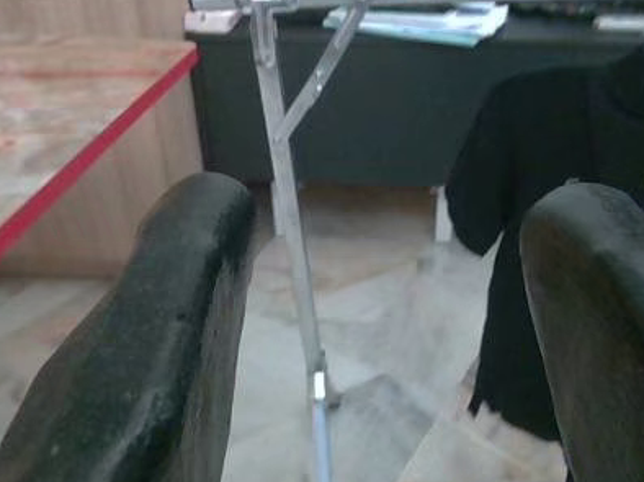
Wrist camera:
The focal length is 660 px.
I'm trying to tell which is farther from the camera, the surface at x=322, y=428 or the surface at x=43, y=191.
The surface at x=322, y=428

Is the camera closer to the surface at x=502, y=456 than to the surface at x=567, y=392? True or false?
False

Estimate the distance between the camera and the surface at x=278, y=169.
68.8 centimeters

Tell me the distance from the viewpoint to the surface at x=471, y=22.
126.5 centimeters

